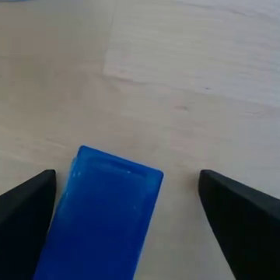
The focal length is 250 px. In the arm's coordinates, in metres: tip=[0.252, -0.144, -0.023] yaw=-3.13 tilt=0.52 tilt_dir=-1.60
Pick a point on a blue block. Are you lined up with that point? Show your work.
Blue block: pixel (102, 214)
Spot straight below the gripper: (131, 181)
Offset right in the picture ≈ -0.012 m
Offset up in the picture ≈ -0.011 m
Picture right, in the arm's axes = (cos(yaw), sin(yaw)) = (cos(-3.13), sin(-3.13)) = (-1.000, -0.012)
Picture up, in the arm's axes = (-sin(yaw), cos(yaw)) = (0.012, -1.000)
Move = offset right * picture right + offset up * picture up = -0.012 * (-1.000, -0.012) + (-0.011) * (0.012, -1.000) = (0.012, 0.011) m
Target = tip + move = (0.252, -0.144) + (0.012, 0.011) = (0.264, -0.133) m
Length of the move = sqrt(0.012^2 + 0.011^2) = 0.016 m
Lined up (within 0.02 m)? 0.016 < 0.02, so yes
